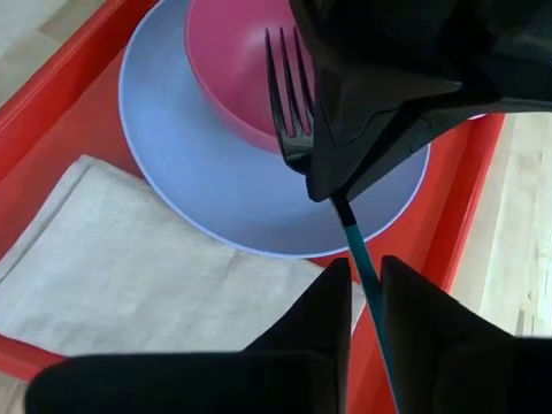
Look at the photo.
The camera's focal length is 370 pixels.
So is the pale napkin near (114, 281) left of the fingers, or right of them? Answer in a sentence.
I'd say left.
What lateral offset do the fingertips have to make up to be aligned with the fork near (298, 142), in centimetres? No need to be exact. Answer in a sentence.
It comes to 2 cm to the left.
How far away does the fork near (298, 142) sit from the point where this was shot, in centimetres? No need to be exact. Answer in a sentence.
The fork near (298, 142) sits about 16 cm away.
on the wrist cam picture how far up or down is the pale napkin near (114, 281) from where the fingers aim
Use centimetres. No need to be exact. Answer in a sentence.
Go 8 cm down.
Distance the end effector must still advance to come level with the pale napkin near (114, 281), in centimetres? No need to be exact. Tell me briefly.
About 12 cm.
